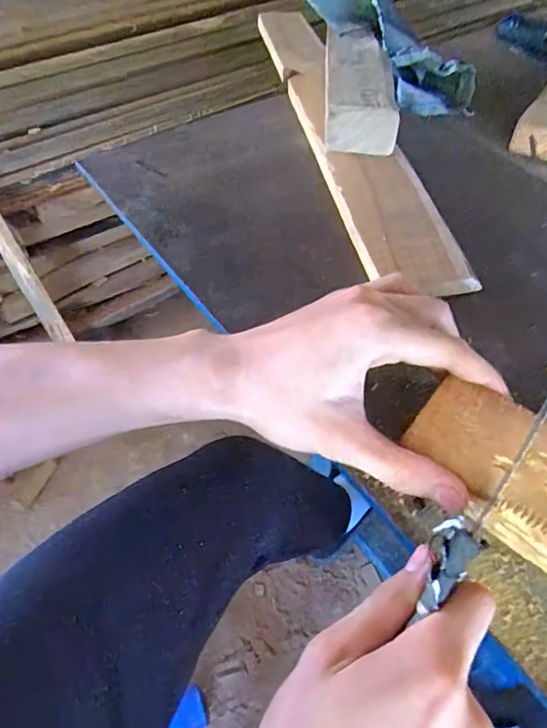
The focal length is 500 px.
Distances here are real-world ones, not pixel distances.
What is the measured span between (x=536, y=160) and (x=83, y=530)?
0.522 meters

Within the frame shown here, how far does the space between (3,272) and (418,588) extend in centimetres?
131.5

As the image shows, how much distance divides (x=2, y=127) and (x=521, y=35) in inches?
44.94

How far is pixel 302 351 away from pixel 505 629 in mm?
153

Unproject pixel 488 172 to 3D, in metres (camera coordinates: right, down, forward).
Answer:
(0.204, -0.181, 0.476)

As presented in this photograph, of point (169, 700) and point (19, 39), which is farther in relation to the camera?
point (19, 39)

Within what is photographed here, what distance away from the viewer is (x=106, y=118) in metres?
1.207

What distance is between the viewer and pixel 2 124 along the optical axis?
1.207 m

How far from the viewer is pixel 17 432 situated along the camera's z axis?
0.281m

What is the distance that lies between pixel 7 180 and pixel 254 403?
116.2 cm

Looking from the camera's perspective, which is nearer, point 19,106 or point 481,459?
point 481,459

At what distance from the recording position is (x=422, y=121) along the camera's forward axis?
513 mm

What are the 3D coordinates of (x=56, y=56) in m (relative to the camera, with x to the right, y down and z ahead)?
(-0.493, -0.701, 1.147)

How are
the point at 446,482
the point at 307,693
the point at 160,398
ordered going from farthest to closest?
the point at 160,398 > the point at 446,482 > the point at 307,693

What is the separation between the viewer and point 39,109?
1.199 metres

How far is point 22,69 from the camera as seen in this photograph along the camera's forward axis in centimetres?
112.3

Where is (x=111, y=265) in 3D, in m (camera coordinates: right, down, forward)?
(-0.415, -0.252, 1.290)

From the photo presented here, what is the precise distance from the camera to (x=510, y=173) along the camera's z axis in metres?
0.466

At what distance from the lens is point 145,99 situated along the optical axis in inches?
50.34

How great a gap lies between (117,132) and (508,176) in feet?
3.445

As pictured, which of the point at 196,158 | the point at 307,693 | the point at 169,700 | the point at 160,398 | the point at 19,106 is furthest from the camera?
the point at 19,106

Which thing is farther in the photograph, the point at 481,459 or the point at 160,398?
the point at 160,398

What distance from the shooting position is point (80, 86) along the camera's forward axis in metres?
1.218
